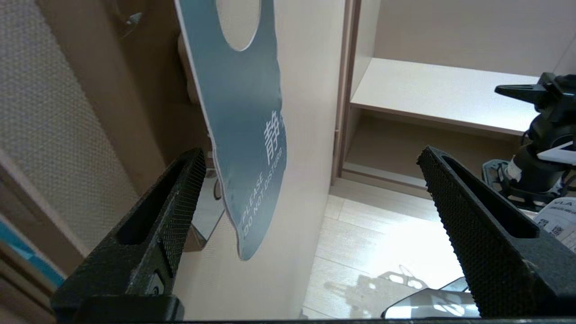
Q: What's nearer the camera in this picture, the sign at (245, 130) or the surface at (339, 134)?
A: the sign at (245, 130)
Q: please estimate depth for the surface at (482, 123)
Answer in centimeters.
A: 107.3cm
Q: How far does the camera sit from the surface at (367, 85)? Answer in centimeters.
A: 130.0cm
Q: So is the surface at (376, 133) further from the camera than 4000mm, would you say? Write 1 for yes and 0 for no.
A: 0
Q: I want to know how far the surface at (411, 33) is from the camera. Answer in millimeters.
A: 1413mm
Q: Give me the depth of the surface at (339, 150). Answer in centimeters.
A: 131.1cm
